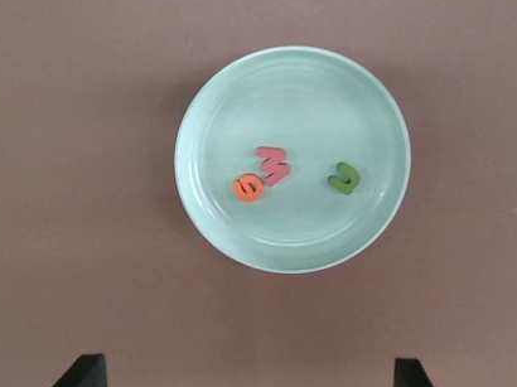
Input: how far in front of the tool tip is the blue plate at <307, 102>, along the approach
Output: About 0.268 m along the axis.
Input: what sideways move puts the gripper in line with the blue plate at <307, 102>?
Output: About 0.031 m to the right, I think.
